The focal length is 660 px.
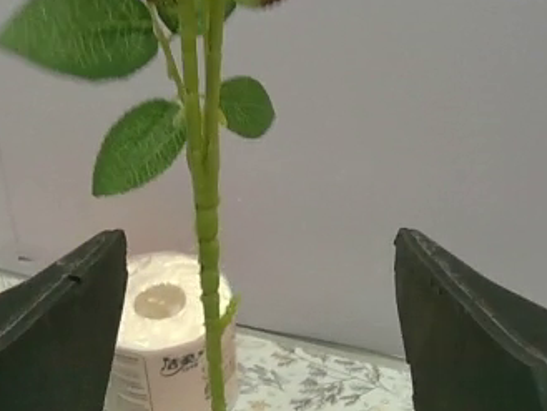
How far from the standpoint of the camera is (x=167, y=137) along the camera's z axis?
0.586ft

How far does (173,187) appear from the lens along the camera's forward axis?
58.8cm

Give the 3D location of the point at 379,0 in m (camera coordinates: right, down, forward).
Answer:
(0.074, -0.143, 0.448)

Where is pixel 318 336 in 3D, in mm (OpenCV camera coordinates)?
(42, 122, 621)

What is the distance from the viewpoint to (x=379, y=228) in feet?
1.78

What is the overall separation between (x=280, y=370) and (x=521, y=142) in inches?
11.04

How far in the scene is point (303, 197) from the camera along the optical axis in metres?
0.55

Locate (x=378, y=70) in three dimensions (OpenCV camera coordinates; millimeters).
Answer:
(77, -99, 474)

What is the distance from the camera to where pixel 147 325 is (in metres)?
0.48

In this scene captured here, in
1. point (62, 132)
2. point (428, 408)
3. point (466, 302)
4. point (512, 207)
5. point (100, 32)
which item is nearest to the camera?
point (466, 302)

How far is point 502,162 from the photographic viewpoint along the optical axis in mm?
480

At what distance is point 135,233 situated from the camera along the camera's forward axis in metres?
0.63

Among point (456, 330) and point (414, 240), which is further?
point (414, 240)

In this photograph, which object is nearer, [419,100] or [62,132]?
[419,100]

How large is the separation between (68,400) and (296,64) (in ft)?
1.35

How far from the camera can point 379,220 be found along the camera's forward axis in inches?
21.24

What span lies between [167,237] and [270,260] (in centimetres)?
10.3

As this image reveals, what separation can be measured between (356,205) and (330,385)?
15.7 cm

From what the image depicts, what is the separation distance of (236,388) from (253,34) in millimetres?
294

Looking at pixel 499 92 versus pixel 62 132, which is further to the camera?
pixel 62 132

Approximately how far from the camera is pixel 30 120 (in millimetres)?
602

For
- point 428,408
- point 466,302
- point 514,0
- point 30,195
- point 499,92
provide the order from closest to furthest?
point 466,302 → point 428,408 → point 514,0 → point 499,92 → point 30,195

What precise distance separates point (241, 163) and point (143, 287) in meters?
0.13
